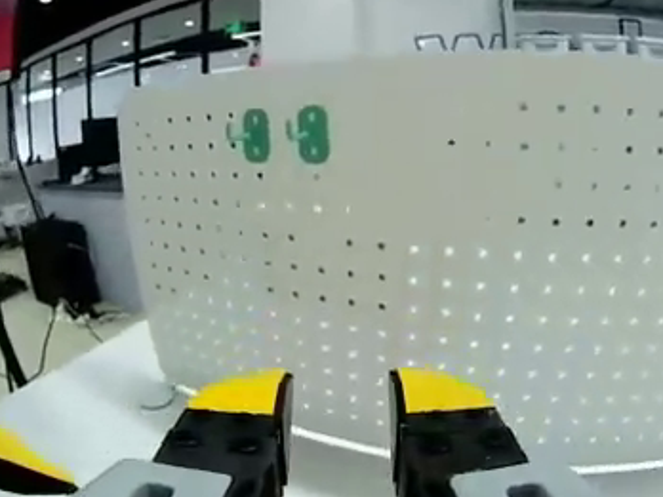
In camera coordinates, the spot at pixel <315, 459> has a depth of 14.9 in.
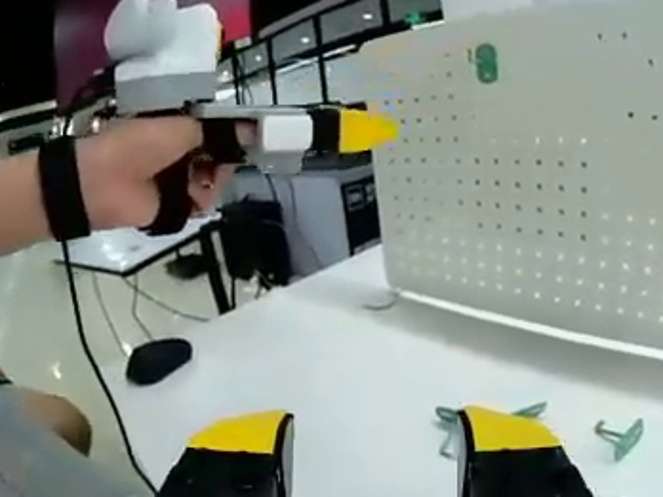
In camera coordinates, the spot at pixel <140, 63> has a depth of 7.8 in.
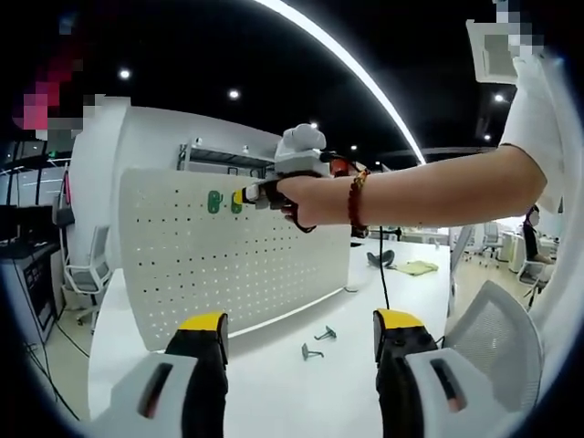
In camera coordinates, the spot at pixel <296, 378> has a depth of 10.6 in.
